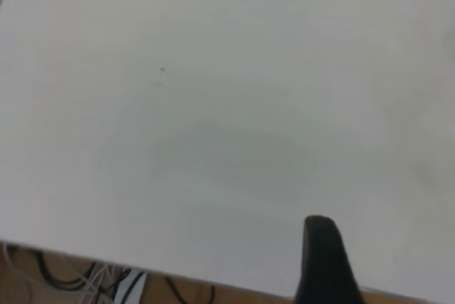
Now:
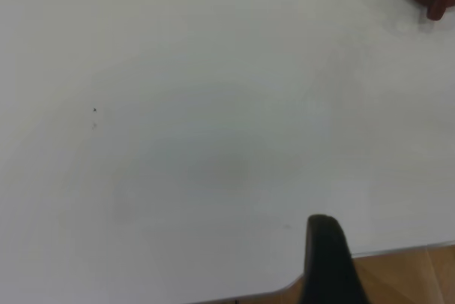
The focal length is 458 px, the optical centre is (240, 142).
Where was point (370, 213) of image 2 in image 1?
[399, 253]
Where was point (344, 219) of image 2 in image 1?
[372, 250]
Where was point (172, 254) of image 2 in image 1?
[198, 228]
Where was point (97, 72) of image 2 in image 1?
[178, 34]
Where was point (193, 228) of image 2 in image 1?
[224, 210]
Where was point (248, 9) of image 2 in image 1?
[338, 21]
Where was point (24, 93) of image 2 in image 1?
[104, 31]
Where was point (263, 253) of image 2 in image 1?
[284, 256]
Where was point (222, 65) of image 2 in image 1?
[297, 66]
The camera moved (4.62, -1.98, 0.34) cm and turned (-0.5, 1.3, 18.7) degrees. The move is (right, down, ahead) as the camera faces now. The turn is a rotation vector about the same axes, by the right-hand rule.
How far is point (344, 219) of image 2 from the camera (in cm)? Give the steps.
Match in image 1: (372, 250)
Lens distortion: small
Corrected for the turn = (372, 250) rotated by (0.5, -1.3, -18.7) degrees = (387, 199)
Disparity in x = 387 - 344 = 43 px
Pixels from centre = 387 - 240 = 147 px
Depth = (focal length × move right - pixels from centre × move ahead) / disparity = (458 × 4.62 - 147 × 0.34) / 43 = (2115.96 - 49.98) / 43 = 2065.98 / 43 = 48.0 cm
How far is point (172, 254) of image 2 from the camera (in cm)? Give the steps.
Match in image 1: (198, 228)
Lens distortion: small
Corrected for the turn = (198, 228) rotated by (0.5, -1.3, -18.7) degrees = (217, 235)
Disparity in x = 217 - 172 = 45 px
Pixels from centre = 217 - 240 = -23 px
Depth = (focal length × move right - pixels from centre × move ahead) / disparity = (458 × 4.62 - (-23) × 0.34) / 45 = (2115.96 - (-7.82)) / 45 = 2123.78 / 45 = 47.2 cm
